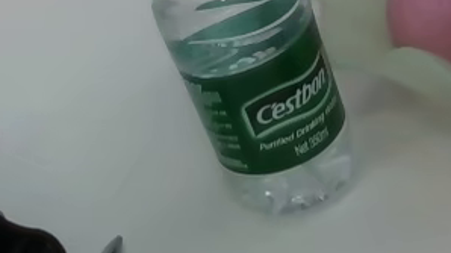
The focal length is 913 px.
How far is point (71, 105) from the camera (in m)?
0.568
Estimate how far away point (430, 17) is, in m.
0.399
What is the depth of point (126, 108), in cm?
53.8
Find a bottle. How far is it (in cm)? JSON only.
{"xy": [245, 46], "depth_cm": 35.1}
